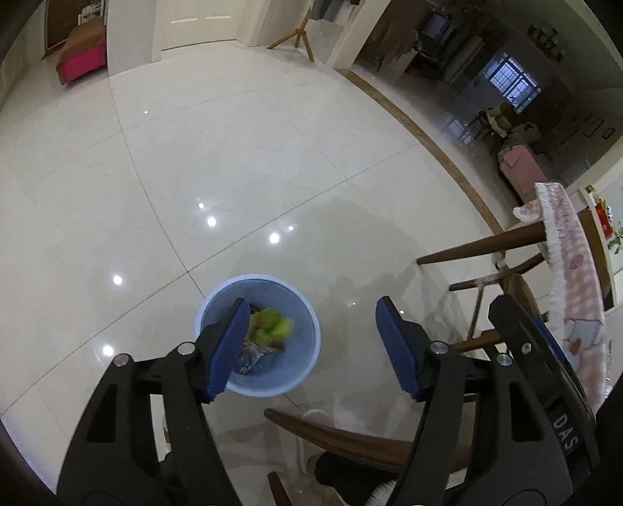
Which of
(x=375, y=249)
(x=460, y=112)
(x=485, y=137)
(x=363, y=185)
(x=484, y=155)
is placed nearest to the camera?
(x=375, y=249)

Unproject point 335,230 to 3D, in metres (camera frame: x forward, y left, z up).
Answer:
(0.911, -0.084, 0.040)

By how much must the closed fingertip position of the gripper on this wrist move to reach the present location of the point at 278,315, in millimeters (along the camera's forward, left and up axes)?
(405, 81, -139)

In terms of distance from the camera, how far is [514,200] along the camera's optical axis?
7.519 ft

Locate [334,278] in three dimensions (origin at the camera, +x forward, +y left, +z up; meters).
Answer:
(0.816, -0.072, -0.131)

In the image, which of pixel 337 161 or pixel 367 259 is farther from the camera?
pixel 337 161

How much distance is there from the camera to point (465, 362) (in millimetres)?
66

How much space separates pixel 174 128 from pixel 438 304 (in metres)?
1.42

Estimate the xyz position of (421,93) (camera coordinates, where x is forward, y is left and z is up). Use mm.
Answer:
(2487, -1415, 1925)

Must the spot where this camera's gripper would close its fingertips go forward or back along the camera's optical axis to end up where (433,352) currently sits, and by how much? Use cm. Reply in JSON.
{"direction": "back", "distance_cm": 5.8}

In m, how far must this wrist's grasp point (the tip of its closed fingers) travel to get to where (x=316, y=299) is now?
0.65

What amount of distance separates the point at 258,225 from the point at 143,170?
0.51m

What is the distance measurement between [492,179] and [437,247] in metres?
1.88

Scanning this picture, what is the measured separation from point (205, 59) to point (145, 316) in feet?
5.36

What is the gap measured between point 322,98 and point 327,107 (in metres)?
0.11

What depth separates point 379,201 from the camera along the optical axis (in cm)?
108.6

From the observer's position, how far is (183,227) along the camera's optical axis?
689 mm

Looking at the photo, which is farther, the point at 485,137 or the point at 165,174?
the point at 485,137

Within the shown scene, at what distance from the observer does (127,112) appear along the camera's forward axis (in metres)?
0.78

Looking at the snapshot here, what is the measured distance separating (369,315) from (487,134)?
345.6 cm

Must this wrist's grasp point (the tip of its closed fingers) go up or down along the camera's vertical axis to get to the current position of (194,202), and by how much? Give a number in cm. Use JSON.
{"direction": "up", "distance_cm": 16.4}

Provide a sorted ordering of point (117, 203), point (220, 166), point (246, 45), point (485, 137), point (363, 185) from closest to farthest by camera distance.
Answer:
point (117, 203) → point (220, 166) → point (363, 185) → point (246, 45) → point (485, 137)

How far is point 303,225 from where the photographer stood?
2.832 feet

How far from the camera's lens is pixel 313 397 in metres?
0.61

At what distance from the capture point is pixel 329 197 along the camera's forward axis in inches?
38.44

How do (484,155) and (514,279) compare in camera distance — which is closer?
(514,279)

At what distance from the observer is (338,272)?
0.83 metres
